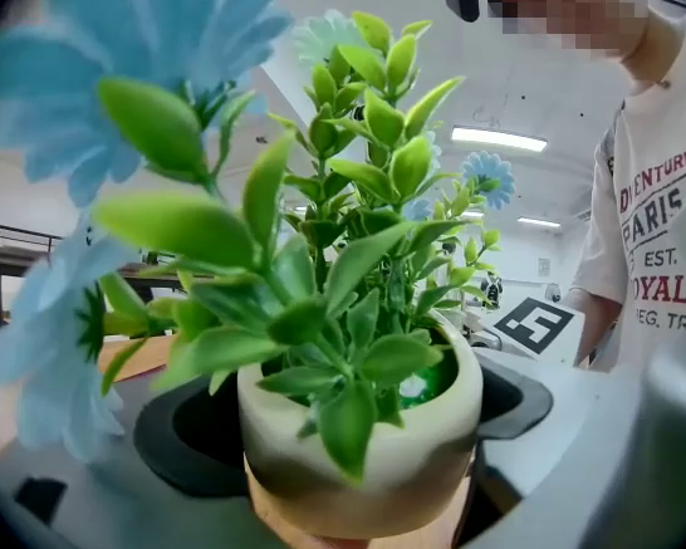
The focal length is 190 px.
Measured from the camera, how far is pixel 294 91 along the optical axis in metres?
0.94

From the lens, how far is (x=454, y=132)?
1.57 m

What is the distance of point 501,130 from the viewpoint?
137.7 cm

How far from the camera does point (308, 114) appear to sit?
3.721ft

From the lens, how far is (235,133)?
2.63m
